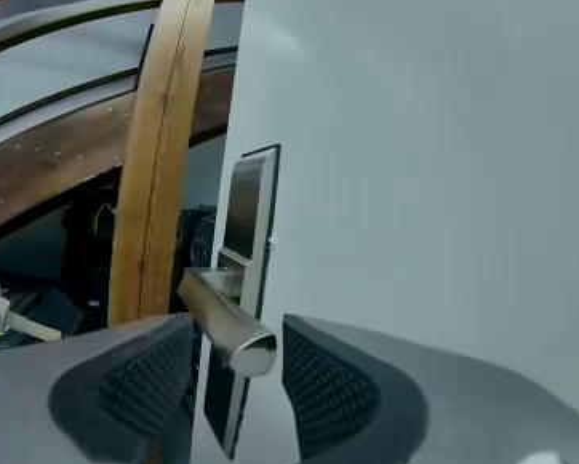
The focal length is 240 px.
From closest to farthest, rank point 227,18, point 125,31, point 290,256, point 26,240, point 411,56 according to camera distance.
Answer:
1. point 411,56
2. point 290,256
3. point 26,240
4. point 125,31
5. point 227,18

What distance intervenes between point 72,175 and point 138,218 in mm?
262

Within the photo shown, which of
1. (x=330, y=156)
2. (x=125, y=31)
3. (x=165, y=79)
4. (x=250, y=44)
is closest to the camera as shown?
(x=330, y=156)

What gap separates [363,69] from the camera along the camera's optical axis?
0.13 meters

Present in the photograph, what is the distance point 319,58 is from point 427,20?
8.9 centimetres

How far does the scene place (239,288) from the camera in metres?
0.21

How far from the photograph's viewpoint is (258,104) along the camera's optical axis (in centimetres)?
23.6

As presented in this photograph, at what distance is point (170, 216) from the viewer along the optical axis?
553 millimetres

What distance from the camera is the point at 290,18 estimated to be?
0.631ft

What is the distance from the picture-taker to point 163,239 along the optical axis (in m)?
0.55

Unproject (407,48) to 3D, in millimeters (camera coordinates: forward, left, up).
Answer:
(107, -69, 95)

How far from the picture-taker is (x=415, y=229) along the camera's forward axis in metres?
0.11

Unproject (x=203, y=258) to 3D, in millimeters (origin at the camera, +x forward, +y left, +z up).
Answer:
(1081, 394, -130)

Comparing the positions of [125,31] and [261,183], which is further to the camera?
[125,31]

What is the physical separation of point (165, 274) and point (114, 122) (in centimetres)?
47.0

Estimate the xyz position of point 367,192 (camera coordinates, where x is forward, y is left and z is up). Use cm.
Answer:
(13.3, -4.3, 2.1)

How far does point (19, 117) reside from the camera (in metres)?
0.99

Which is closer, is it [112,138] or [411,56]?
[411,56]

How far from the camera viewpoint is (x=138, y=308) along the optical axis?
20.66 inches

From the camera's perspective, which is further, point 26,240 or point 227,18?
point 227,18

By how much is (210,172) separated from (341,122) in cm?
178.4

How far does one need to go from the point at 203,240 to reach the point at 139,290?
580 mm

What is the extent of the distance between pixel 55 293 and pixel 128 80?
6.118 ft
